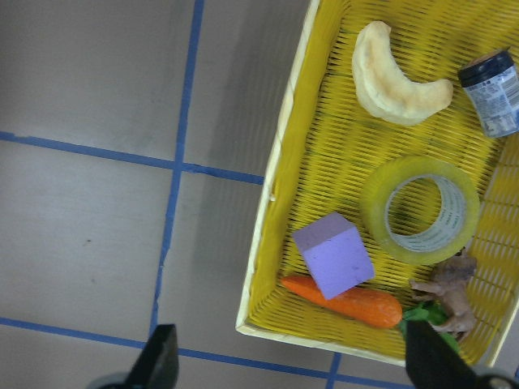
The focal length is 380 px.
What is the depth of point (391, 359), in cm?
40.2
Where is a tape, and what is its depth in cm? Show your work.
Location: (426, 247)
Opposite edges: (419, 156), (419, 263)
Apparent size = 263 − 156 = 107 px
Actual size ≈ 11.1 cm
Distance from the camera = focal length × actual size ÷ apparent size = 380 × 11.1 ÷ 107 = 39.4 cm
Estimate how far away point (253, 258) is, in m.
0.377
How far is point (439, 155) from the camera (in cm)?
42.3
